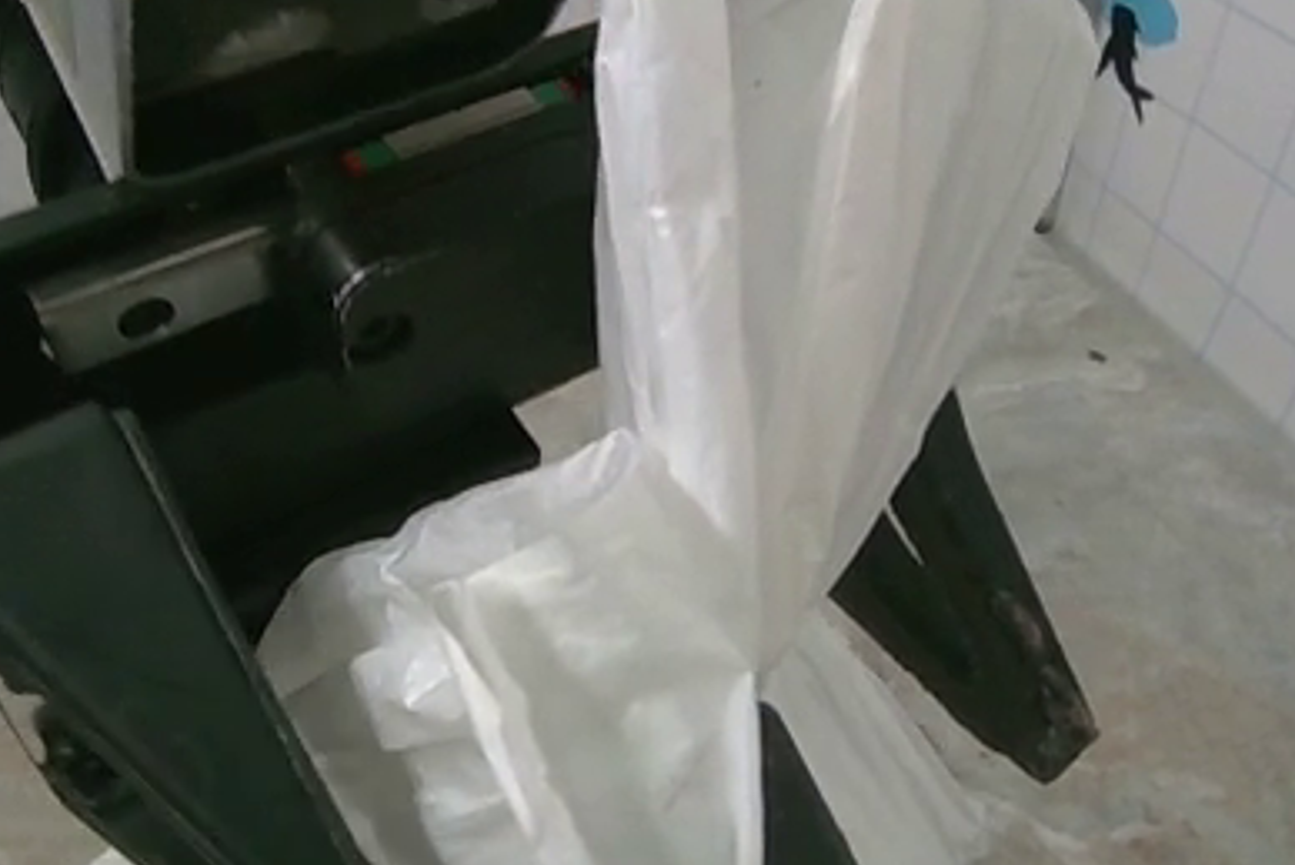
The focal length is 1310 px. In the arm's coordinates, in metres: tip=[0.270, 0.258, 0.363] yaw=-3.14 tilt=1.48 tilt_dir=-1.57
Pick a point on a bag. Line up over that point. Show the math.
Bag: pixel (849, 45)
Where the gripper would land: (715, 776)
Error right in the image ≈ 0.008 m
Error up in the image ≈ 0.038 m
Image right, in the arm's axes = (cos(yaw), sin(yaw)) = (cos(-3.14), sin(-3.14)) = (-1.000, -0.002)
Image up, in the arm's axes = (-sin(yaw), cos(yaw)) = (0.002, -1.000)
Move = error right × image right + error up × image up = 0.008 × (-1.000, -0.002) + 0.038 × (0.002, -1.000) = (-0.008, -0.038) m
Goal = tip + move = (0.270, 0.258) + (-0.008, -0.038) = (0.262, 0.220) m
Length of the move = √((-0.008)² + (-0.038)²) = 0.039 m
Lined up before the move (within 0.02 m)? 0.039 ≥ 0.02, so no
